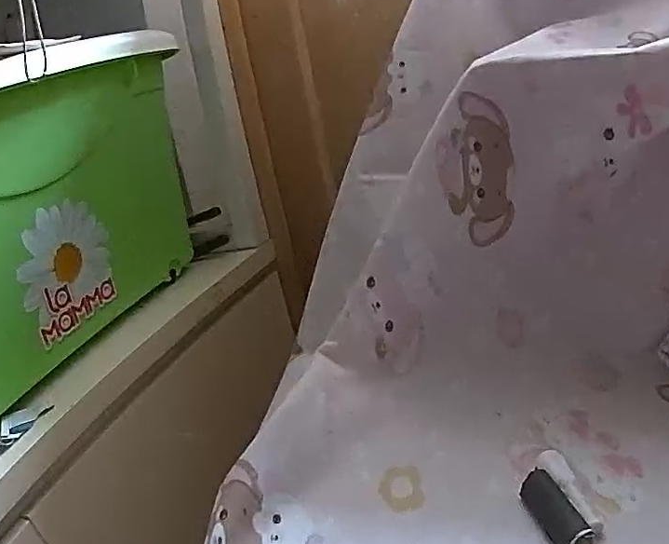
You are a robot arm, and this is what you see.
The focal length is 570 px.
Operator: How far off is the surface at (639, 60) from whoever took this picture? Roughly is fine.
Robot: 28 centimeters
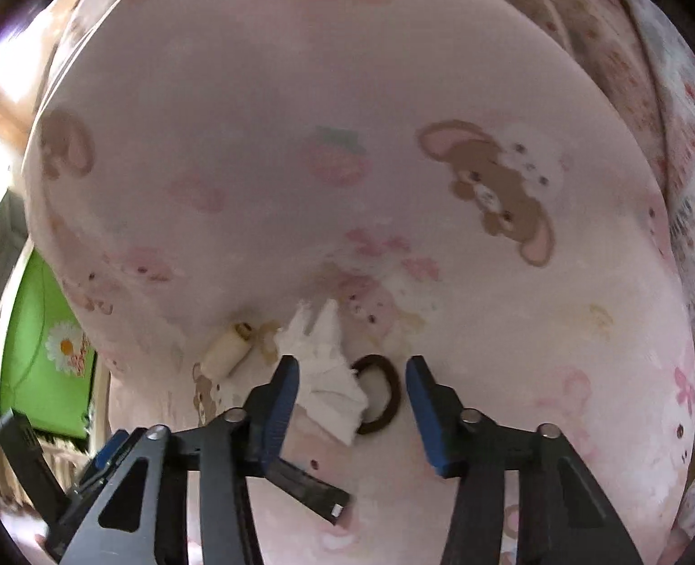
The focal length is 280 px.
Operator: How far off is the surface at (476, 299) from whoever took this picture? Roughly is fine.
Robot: 13 centimeters
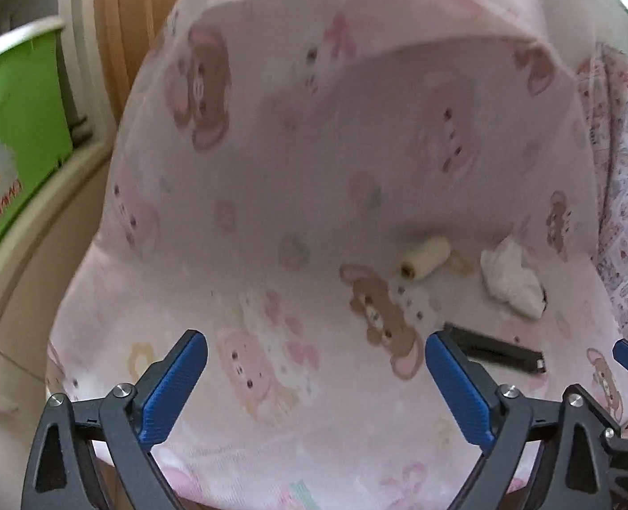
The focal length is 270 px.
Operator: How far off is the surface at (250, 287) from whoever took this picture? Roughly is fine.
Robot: 20 centimeters
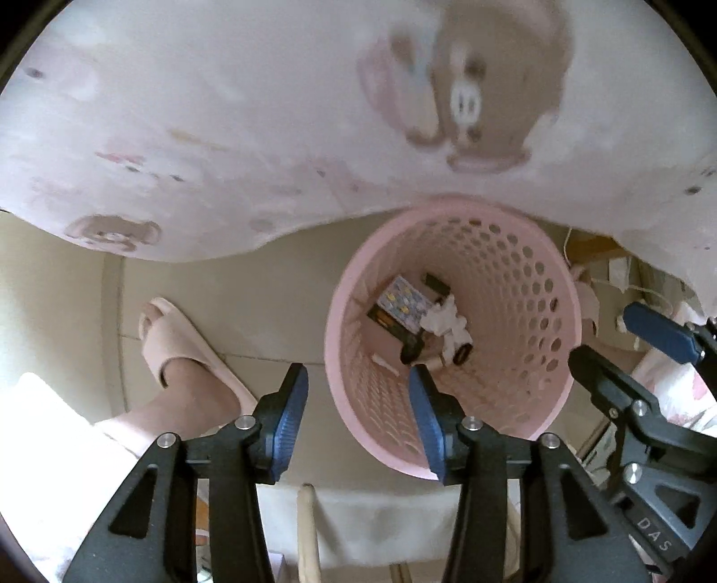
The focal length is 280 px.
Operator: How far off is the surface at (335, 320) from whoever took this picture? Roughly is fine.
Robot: 19 centimeters
